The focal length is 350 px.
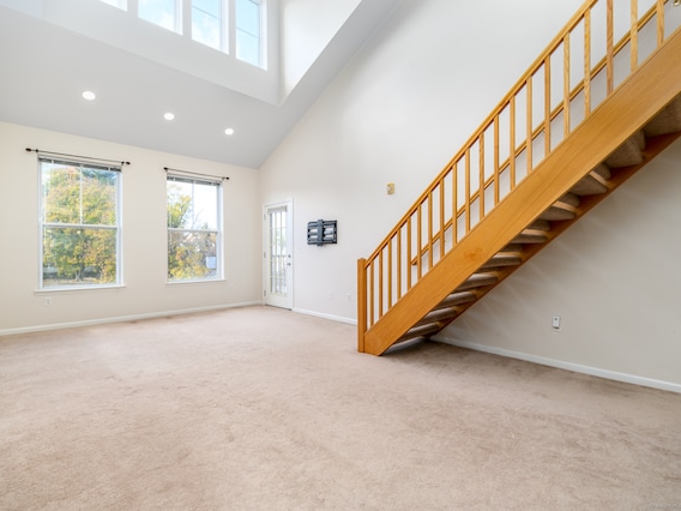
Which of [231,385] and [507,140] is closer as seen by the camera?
[231,385]

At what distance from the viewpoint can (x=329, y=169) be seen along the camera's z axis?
17.9 feet

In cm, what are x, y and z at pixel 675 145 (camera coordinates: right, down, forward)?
(251, -82, 268)

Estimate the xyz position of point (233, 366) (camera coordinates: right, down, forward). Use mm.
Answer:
(-1018, 1049, 3255)

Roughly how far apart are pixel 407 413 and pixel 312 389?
2.55 ft

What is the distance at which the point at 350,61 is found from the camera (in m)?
5.12

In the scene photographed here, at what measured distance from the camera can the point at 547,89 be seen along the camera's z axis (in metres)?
2.55

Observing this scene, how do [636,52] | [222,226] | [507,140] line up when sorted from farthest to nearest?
[222,226] → [507,140] → [636,52]

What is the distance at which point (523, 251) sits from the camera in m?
3.32

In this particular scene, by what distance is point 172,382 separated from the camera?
2.87 meters

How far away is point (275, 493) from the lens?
156 centimetres

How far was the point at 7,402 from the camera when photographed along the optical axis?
245 centimetres

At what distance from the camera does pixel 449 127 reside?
401cm

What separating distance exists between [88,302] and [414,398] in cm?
488

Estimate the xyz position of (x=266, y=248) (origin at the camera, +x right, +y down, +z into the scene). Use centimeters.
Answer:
(-148, -13, 688)

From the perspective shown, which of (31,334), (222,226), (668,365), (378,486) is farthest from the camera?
(222,226)

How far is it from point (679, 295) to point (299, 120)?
17.5 feet

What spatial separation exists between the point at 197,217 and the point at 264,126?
79.2 inches

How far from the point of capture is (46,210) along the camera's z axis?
470 centimetres

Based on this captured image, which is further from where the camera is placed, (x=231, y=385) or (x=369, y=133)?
(x=369, y=133)

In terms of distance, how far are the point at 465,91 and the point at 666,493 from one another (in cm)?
366

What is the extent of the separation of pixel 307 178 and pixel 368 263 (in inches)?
108
